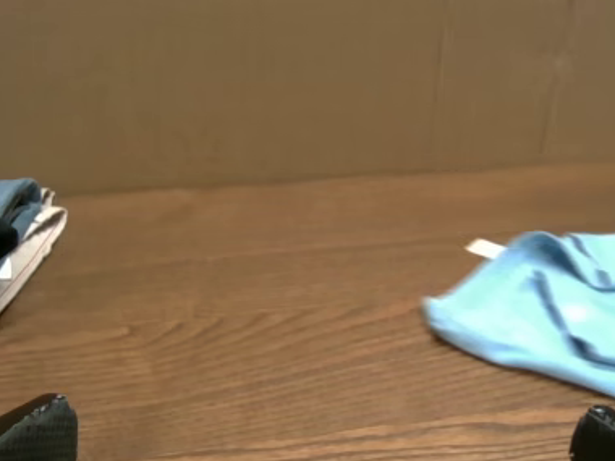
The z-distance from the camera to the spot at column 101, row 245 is 50.2 cm.
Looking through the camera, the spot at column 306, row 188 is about 60.2 cm away.
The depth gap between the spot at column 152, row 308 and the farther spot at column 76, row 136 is 16.6 cm.
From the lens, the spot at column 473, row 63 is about 57.9 cm away.
